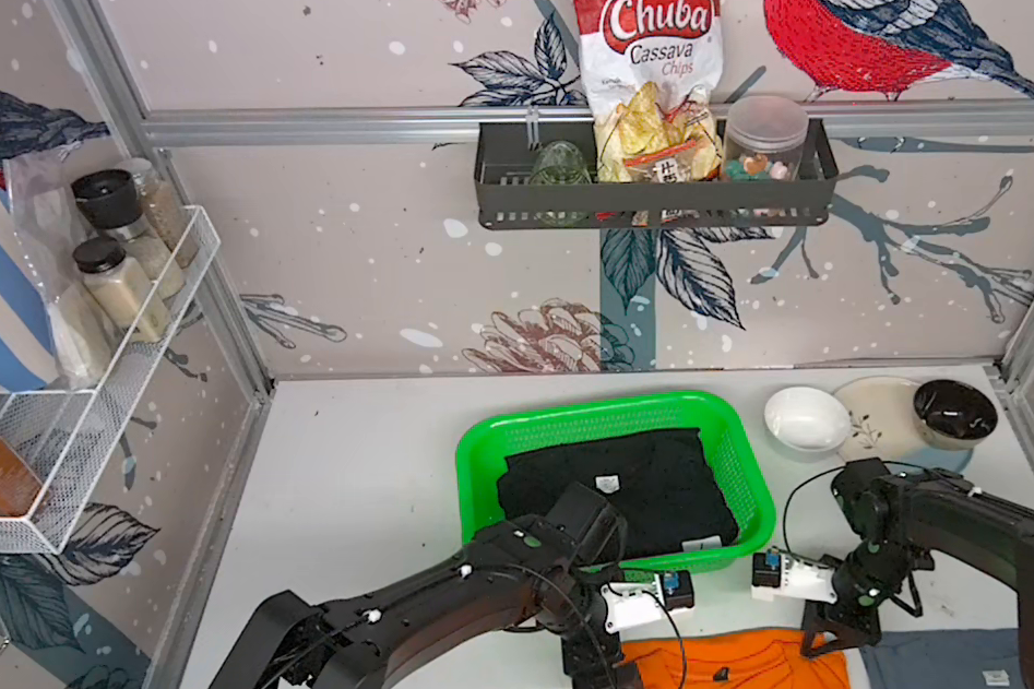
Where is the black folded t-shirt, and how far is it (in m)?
(661, 494), 1.076 m
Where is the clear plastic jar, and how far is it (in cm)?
(767, 130), 83.9 cm
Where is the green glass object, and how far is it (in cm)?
(561, 159), 91.6 cm
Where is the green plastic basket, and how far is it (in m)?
(483, 449), 1.031 m
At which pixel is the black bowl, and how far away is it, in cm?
(950, 414), 113.0 cm
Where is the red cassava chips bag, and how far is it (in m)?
(656, 117), 0.840 m
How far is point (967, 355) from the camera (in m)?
1.276
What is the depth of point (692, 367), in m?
1.276
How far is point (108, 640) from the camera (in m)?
0.919
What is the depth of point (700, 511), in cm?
105.2
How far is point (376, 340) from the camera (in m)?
1.230
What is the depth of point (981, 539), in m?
0.636
